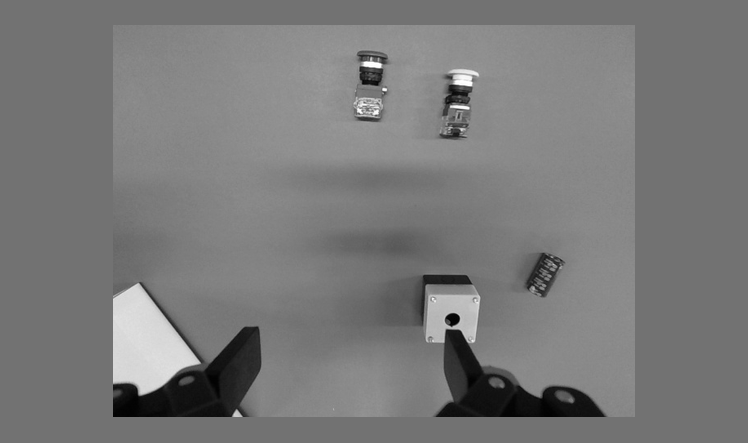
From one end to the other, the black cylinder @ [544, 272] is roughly 0.066 m.
